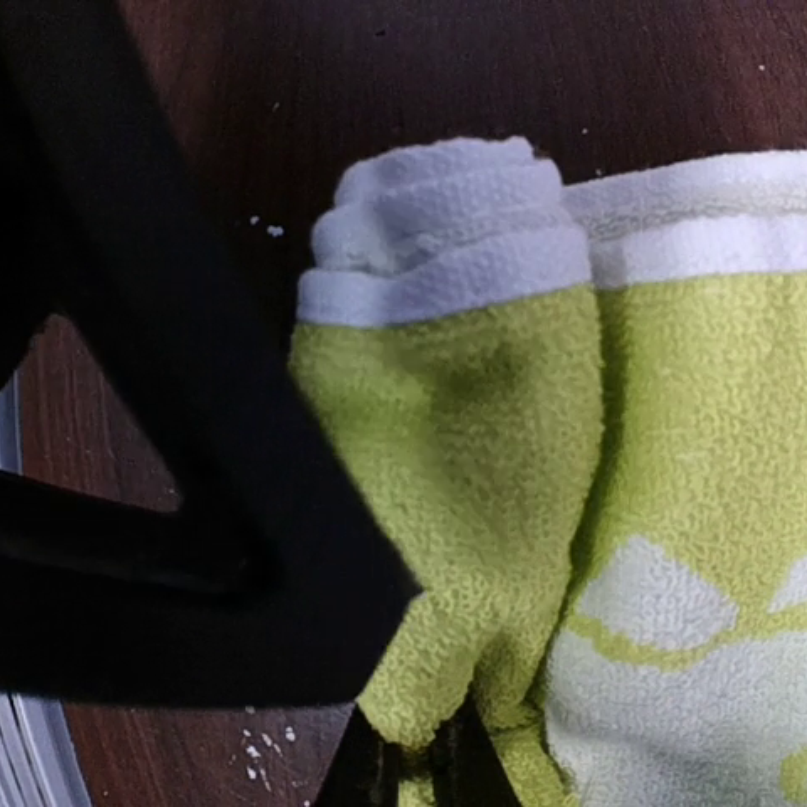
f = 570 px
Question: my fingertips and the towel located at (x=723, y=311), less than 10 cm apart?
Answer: Yep.

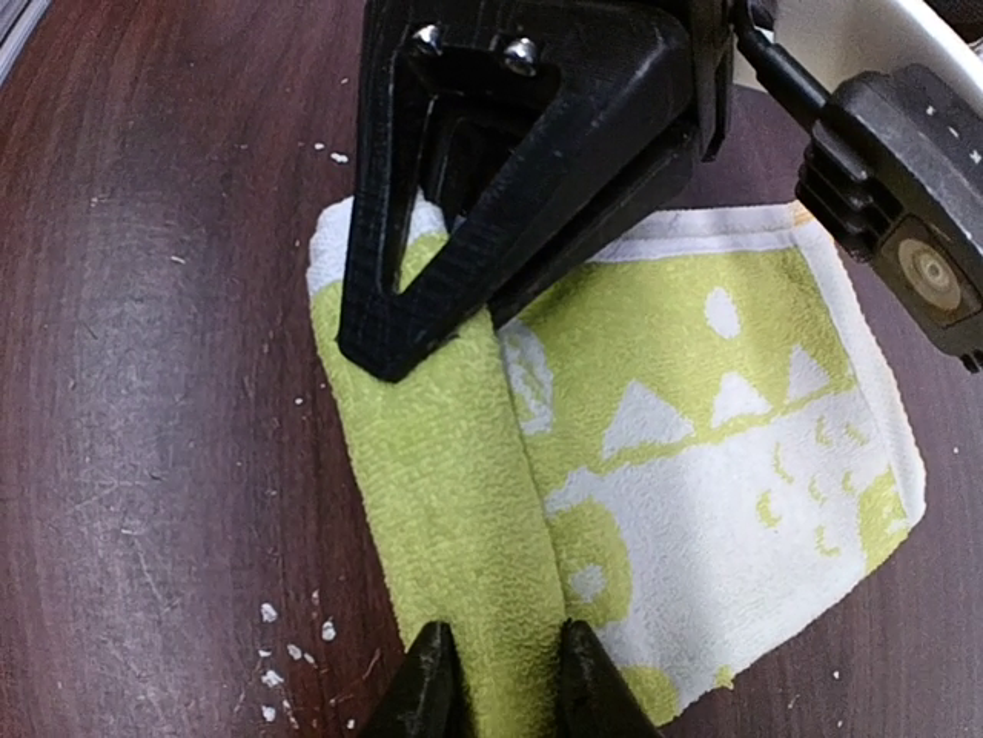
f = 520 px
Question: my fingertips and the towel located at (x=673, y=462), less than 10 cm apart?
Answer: Yep.

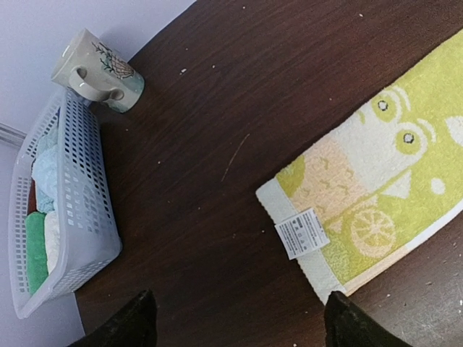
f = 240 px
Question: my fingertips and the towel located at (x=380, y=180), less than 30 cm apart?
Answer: Yep.

